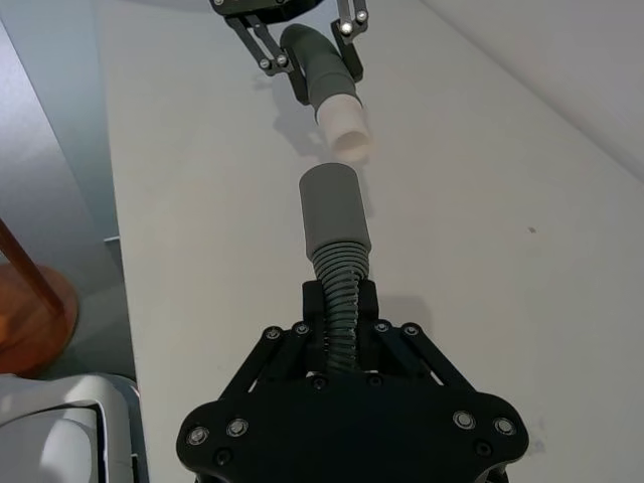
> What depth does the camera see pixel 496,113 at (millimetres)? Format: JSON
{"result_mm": 415}
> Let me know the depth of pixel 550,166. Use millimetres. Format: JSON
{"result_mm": 365}
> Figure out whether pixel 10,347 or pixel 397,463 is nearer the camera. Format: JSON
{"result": "pixel 397,463"}
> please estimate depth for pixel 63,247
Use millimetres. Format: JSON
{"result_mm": 1058}
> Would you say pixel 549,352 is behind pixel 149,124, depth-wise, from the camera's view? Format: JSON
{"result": false}
